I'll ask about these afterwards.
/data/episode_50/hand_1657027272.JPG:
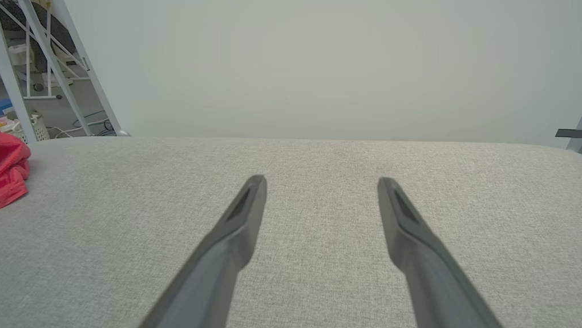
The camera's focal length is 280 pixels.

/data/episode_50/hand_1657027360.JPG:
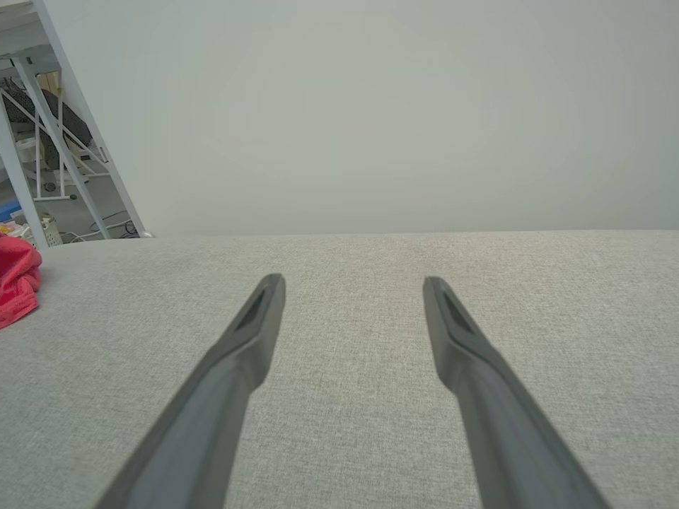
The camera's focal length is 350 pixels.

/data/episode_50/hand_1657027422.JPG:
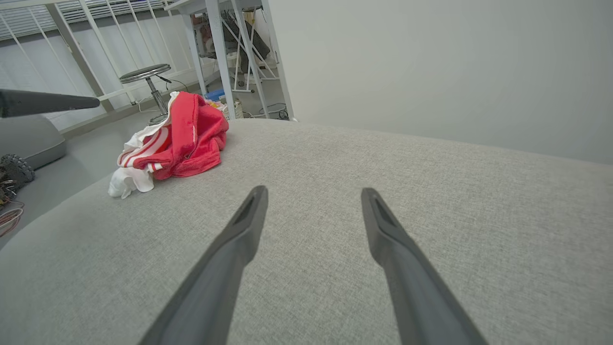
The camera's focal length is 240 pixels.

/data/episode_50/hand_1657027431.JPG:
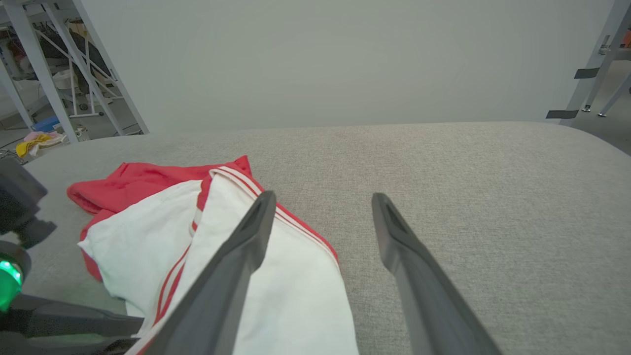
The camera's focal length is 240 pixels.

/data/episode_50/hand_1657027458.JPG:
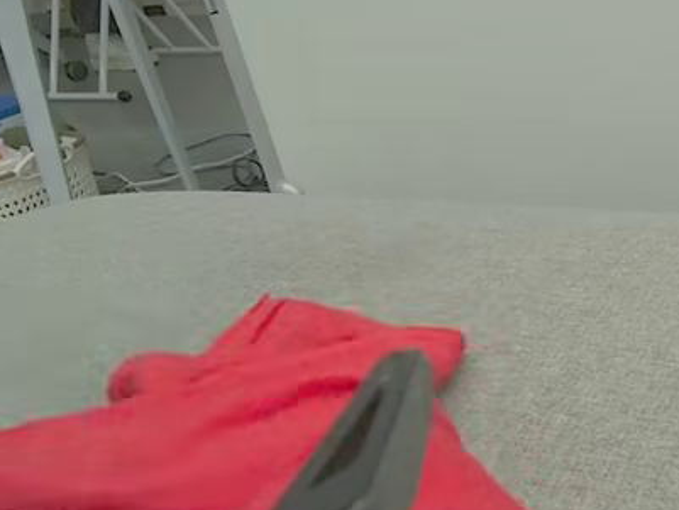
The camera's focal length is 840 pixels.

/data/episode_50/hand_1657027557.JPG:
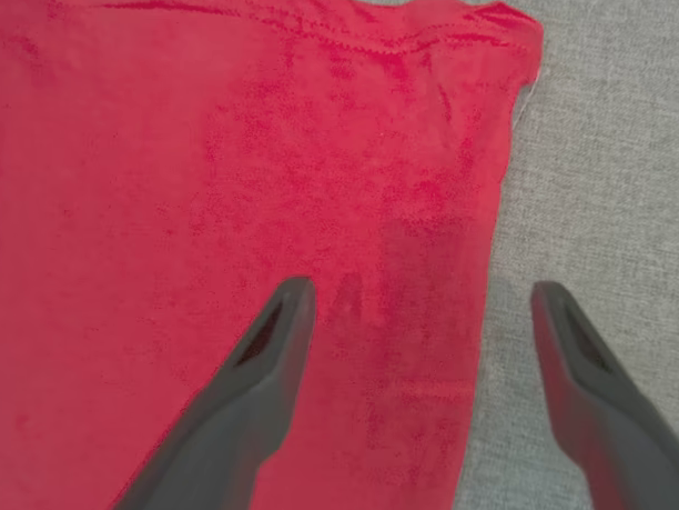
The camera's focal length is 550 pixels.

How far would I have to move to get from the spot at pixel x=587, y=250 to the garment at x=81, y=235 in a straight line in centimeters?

17.3

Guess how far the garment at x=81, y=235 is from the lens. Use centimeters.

19.8

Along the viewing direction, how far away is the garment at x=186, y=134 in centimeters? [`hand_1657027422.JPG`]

34.4

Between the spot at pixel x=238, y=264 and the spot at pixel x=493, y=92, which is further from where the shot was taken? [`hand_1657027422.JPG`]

spot at pixel x=493, y=92

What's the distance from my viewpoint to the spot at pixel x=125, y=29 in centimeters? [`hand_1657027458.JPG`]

162.5

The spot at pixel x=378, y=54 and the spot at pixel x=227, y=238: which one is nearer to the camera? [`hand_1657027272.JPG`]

spot at pixel x=227, y=238

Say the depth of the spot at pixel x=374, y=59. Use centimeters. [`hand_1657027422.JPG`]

53.5

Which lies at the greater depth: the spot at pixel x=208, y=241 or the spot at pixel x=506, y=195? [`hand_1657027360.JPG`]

spot at pixel x=506, y=195

